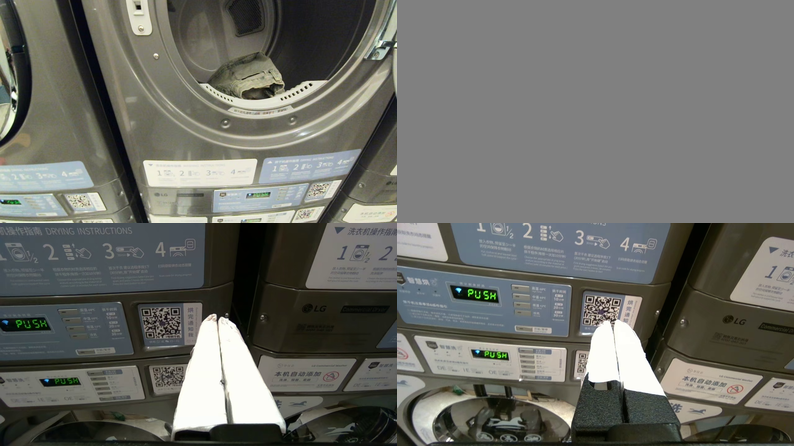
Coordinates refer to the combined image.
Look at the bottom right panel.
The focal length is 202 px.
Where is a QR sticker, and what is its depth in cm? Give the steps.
Pixel: (601, 311)
Edge pixels: (581, 312), (636, 319)
Size in the image = sqrt((636 - 581)^2 + (319 - 312)^2) = 55 px
Actual size ≈ 10.0 cm
Distance from the camera = focal length * actual size / size in the image = 202 * 10.0 / 55 = 36.7 cm
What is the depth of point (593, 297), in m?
0.333
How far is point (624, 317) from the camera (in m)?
0.362
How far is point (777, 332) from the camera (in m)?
0.353
